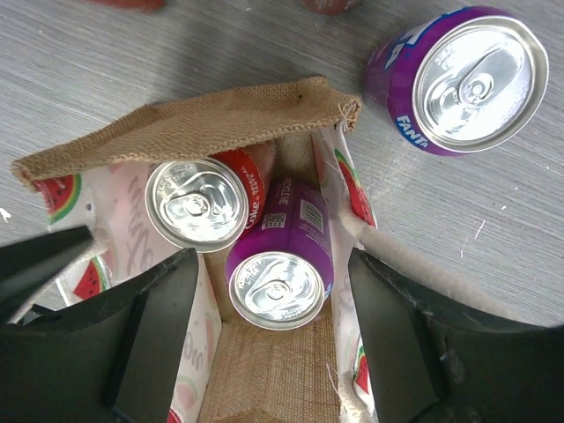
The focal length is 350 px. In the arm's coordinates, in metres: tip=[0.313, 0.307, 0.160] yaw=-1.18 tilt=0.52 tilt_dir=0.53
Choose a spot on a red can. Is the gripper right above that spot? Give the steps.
Red can: at (251, 162)
Going straight down, the gripper lands at: (285, 194)
Error right in the image ≈ -0.014 m
Error up in the image ≈ 0.031 m
Image right, in the arm's axes = (cos(yaw), sin(yaw)) = (cos(-1.18), sin(-1.18)) = (0.381, -0.925)
Image up, in the arm's axes = (-sin(yaw), cos(yaw)) = (0.925, 0.381)
Move = error right × image right + error up × image up = -0.014 × (0.381, -0.925) + 0.031 × (0.925, 0.381) = (0.023, 0.025) m
Goal = tip + move = (0.313, 0.307) + (0.023, 0.025) = (0.336, 0.332) m
Distance to move = √(0.023² + 0.025²) = 0.034 m
Lined up (within 0.02 m)? 0.034 ≥ 0.02, so no
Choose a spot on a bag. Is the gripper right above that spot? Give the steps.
Bag: at (269, 376)
Going straight down, the gripper lands at: (285, 194)
Error right in the image ≈ -0.009 m
Error up in the image ≈ -0.130 m
Image right, in the arm's axes = (cos(yaw), sin(yaw)) = (cos(-1.18), sin(-1.18)) = (0.381, -0.925)
Image up, in the arm's axes = (-sin(yaw), cos(yaw)) = (0.925, 0.381)
Move = error right × image right + error up × image up = -0.009 × (0.381, -0.925) + (-0.130) × (0.925, 0.381) = (-0.124, -0.041) m
Goal = tip + move = (0.313, 0.307) + (-0.124, -0.041) = (0.189, 0.266) m
Distance to move = √((-0.124)² + (-0.041)²) = 0.131 m
Lined up (within 0.02 m)? 0.131 ≥ 0.02, so no
